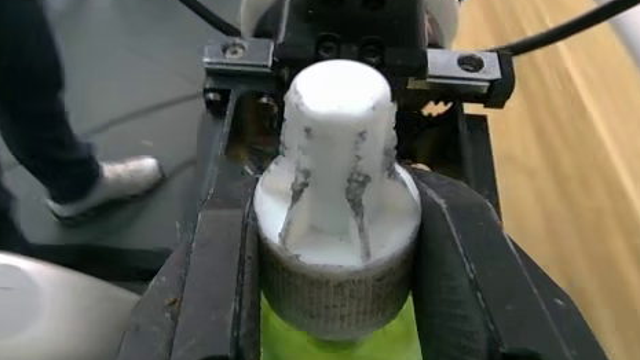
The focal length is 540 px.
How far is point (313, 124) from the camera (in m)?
0.07
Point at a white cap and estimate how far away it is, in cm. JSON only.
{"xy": [335, 201], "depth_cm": 7.5}
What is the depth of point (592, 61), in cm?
44.9
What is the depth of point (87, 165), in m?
1.02
